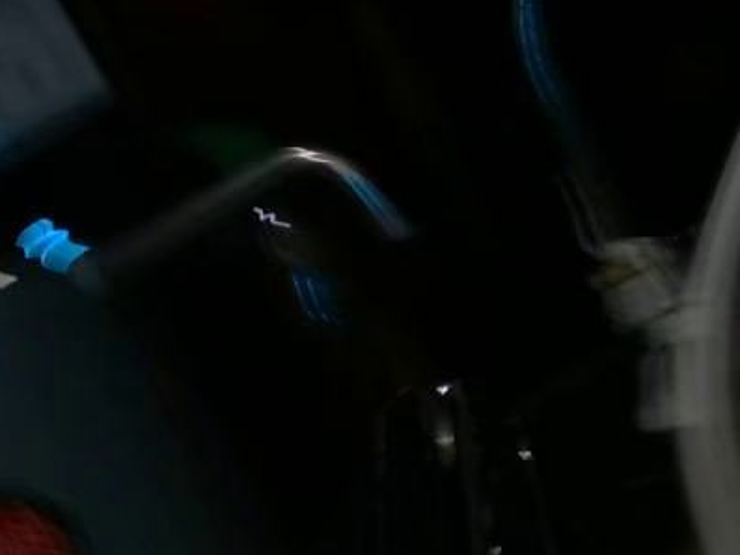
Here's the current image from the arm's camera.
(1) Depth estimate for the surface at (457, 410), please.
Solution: Approximately 9.2 cm.
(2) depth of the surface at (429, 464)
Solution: Approximately 8.4 cm.
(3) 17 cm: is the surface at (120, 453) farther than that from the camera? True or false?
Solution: True.
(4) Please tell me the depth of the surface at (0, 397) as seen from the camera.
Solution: Approximately 26.1 cm.
